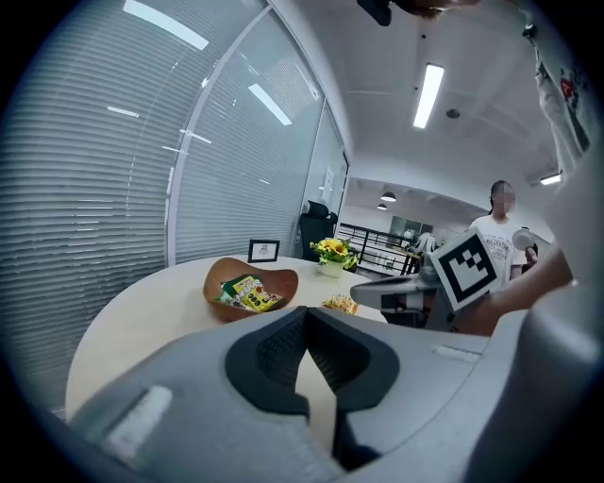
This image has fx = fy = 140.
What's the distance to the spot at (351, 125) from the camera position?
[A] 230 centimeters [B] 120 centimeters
A
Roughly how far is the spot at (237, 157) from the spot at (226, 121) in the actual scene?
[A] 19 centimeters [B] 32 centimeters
A
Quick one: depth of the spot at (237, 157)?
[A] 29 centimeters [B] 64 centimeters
B
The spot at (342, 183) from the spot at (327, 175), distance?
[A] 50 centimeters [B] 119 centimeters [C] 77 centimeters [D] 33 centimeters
B
